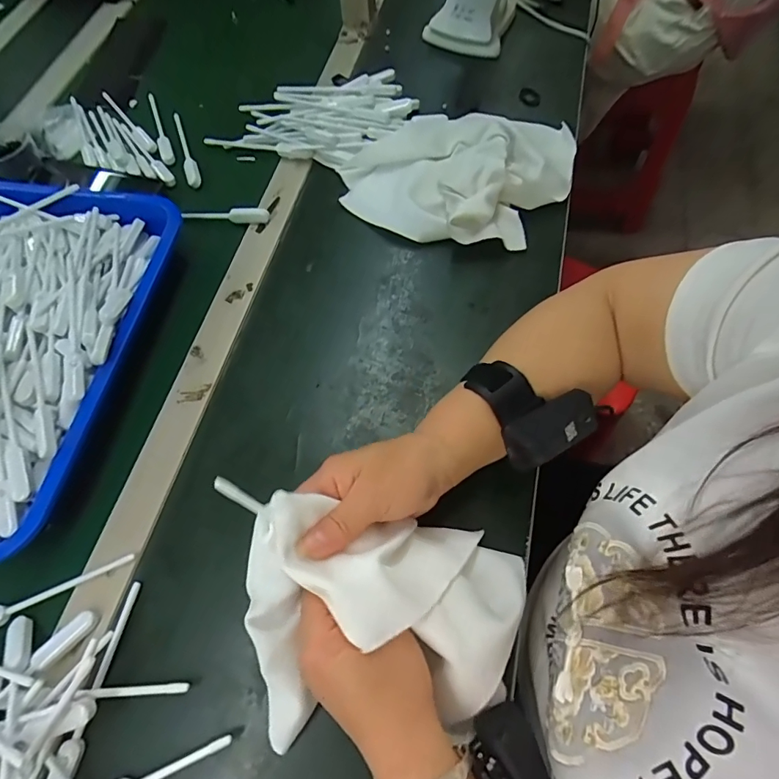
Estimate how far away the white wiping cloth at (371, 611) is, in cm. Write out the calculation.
Edges: (244, 617), (521, 617)
Physical span ≈ 17.2 cm
Span in pixels = 521 - 244 = 277 px
Focal length ≈ 450 px
Distance from the camera = focal length × physical span / span in pixels = 450 × 17.2 / 277 = 27.9 cm
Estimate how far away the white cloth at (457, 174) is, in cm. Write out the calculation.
Edges: (342, 166), (570, 190)
Physical span ≈ 25.2 cm
Span in pixels = √((570 - 342)² + (190 - 166)²) = 229 px
Distance from the camera = focal length × physical span / span in pixels = 450 × 25.2 / 229 = 49.5 cm
